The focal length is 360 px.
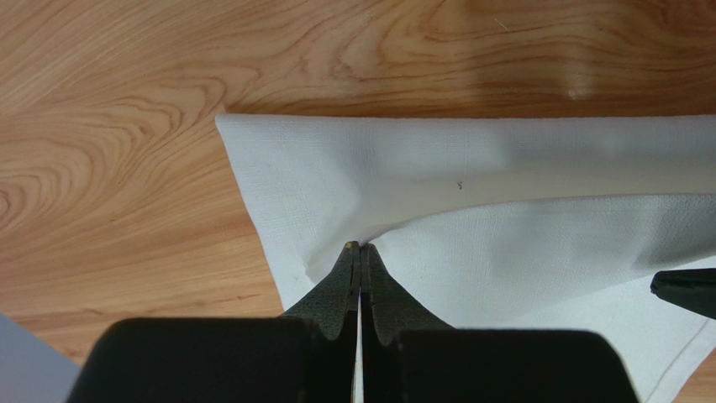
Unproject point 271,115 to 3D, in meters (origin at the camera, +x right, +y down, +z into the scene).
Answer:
(-0.041, -0.040, 0.160)

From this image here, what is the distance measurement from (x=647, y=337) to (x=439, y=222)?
14.8 centimetres

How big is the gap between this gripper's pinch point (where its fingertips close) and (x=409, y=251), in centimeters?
5.0

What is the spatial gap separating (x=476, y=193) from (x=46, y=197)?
0.256 metres

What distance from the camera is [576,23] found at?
12.1cm

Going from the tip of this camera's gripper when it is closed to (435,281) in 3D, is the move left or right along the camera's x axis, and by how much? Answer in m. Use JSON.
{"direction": "right", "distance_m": 0.041}

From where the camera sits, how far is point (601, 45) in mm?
124

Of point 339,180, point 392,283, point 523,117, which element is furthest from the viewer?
point 339,180

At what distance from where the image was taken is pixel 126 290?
0.897 ft

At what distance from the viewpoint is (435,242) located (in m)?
0.184

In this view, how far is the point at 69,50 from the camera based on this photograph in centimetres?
15.9

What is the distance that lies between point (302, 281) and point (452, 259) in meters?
0.092

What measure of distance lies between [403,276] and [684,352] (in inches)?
6.78

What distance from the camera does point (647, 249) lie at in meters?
0.154

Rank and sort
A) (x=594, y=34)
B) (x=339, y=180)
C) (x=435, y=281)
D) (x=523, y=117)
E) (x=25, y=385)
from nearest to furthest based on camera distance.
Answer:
1. (x=594, y=34)
2. (x=523, y=117)
3. (x=339, y=180)
4. (x=435, y=281)
5. (x=25, y=385)

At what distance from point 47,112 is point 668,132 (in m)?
0.281

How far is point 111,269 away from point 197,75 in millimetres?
184

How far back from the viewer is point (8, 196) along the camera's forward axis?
0.750ft

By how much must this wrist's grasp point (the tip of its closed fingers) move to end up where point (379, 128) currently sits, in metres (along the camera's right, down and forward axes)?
(0.008, -0.051, 0.003)

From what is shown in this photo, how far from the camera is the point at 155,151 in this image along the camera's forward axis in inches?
7.33

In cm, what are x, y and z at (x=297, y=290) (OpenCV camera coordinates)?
(-4.2, 5.4, 22.9)

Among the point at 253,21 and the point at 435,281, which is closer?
the point at 253,21

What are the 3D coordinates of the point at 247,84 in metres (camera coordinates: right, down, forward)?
(-0.050, -0.052, 0.155)

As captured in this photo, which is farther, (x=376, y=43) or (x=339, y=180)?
(x=339, y=180)

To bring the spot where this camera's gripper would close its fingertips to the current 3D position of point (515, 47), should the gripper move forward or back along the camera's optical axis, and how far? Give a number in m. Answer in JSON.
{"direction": "back", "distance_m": 0.020}

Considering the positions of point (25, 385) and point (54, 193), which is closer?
point (54, 193)

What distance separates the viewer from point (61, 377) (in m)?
0.390
